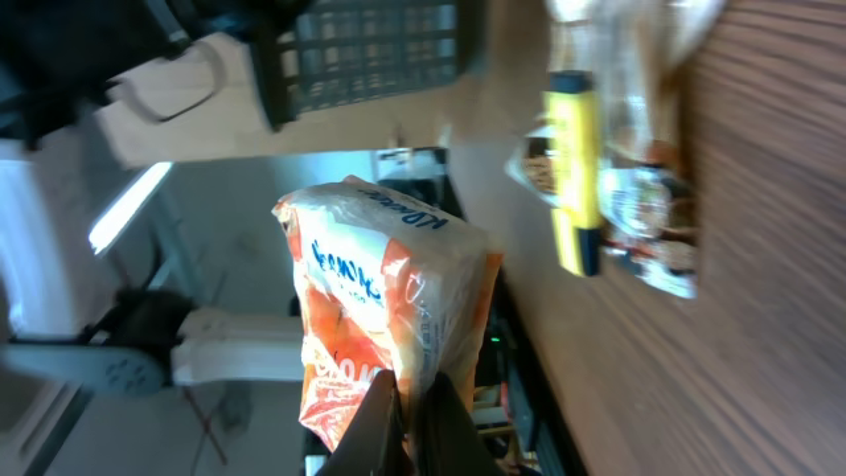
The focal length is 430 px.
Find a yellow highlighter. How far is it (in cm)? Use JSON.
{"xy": [571, 99], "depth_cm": 20.9}
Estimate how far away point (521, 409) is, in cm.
42.7
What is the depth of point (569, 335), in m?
0.348
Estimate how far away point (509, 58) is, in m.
0.442
